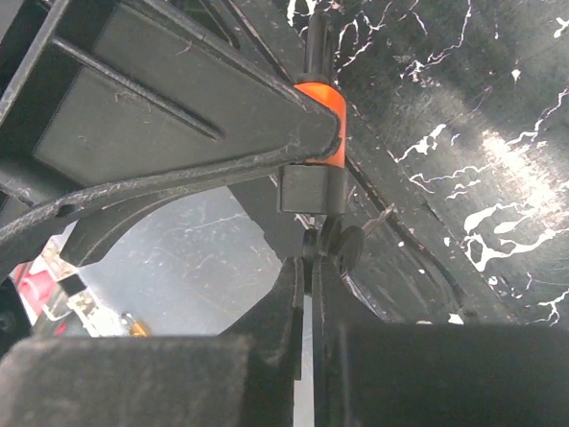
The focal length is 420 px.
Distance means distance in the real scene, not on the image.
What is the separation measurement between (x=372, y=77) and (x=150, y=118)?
207 mm

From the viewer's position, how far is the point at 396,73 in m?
0.28

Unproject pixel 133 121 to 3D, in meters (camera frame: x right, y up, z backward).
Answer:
(-0.044, 0.027, -0.124)

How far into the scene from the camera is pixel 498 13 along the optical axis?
0.766 ft

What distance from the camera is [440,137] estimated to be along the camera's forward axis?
10.90 inches

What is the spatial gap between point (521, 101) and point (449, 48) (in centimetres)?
5.5

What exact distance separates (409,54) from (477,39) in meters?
0.04

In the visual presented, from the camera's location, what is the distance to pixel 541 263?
0.26 m

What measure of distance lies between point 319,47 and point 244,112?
3.7 cm

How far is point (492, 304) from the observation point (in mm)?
299

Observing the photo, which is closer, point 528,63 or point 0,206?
point 0,206

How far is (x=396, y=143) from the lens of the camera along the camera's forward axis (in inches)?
11.69

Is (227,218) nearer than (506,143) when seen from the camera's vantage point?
No

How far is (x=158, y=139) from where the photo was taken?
0.12 m

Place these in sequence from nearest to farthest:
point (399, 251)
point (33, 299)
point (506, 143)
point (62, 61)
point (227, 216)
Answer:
point (62, 61) → point (506, 143) → point (399, 251) → point (227, 216) → point (33, 299)

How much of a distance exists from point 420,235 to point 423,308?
6.3 centimetres

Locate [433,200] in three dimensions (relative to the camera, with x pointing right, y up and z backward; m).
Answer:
(0.108, 0.010, -0.295)

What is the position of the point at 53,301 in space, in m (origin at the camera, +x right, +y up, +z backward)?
(-0.381, -0.146, -0.717)

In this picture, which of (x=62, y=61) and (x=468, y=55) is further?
(x=468, y=55)

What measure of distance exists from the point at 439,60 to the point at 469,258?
0.14 metres

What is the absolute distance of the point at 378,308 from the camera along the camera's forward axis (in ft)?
1.17

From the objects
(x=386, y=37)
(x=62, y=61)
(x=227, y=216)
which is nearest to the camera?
(x=62, y=61)

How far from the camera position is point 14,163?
0.12 metres
